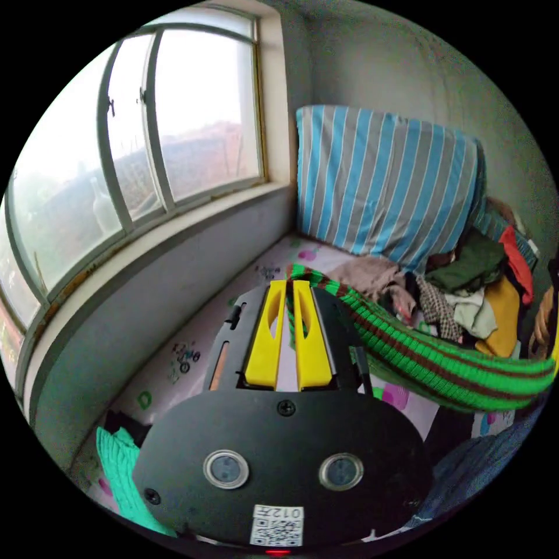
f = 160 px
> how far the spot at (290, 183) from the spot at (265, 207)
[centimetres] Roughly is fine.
32 centimetres.
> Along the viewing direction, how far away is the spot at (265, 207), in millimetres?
943 millimetres.
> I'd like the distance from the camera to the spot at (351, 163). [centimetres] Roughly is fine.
72 centimetres.
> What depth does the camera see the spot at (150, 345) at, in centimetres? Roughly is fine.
58 centimetres.
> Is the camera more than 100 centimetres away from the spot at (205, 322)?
No.
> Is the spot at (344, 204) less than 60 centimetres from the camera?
No.
